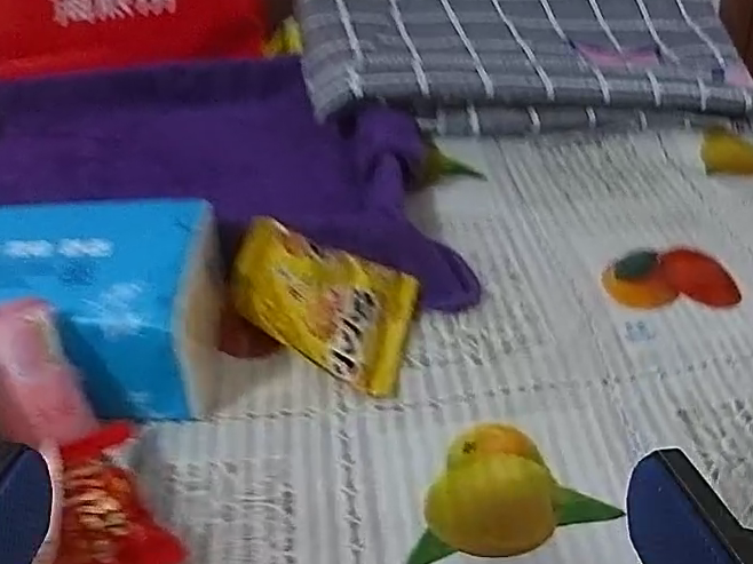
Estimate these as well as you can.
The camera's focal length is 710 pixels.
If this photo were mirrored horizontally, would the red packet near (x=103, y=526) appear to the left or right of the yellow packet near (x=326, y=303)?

right

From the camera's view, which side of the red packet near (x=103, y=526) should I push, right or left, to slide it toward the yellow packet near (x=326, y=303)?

left

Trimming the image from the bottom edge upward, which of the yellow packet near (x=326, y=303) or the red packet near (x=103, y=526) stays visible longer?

the yellow packet

